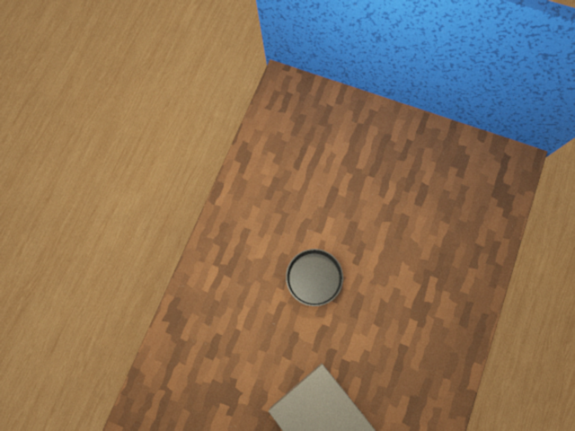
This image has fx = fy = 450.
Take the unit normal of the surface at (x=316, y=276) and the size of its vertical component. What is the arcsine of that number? 90°
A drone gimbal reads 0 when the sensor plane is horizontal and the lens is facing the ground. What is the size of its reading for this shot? 14°
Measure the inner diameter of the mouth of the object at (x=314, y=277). 11 centimeters
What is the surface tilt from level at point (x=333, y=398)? 0°
